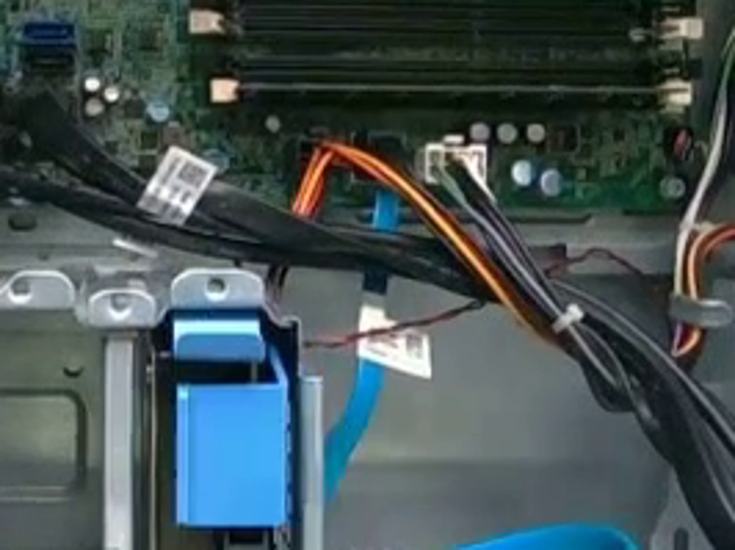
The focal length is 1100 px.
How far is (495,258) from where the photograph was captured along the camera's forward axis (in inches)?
12.12

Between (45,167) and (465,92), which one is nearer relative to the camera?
(45,167)

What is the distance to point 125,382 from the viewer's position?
0.20m

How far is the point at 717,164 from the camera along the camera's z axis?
370mm

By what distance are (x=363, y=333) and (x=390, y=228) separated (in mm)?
34

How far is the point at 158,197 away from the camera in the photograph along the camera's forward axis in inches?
10.71

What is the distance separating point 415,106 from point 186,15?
0.08 metres

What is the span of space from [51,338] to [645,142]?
20.2 centimetres

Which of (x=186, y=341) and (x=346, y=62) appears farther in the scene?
(x=346, y=62)

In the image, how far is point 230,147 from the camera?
340 millimetres

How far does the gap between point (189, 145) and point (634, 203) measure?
0.476 feet

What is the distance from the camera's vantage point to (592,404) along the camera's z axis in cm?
39.4

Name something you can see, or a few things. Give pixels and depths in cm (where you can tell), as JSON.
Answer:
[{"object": "blue data cable", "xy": [559, 545]}, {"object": "drive cage", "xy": [17, 460], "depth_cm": 34.7}]

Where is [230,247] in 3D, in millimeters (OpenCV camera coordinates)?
(-35, -7, 284)

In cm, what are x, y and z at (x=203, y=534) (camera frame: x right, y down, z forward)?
(-3.1, 4.9, 21.1)

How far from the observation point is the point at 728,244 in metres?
0.35

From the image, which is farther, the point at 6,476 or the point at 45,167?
the point at 6,476

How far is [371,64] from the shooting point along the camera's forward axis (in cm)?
34.0
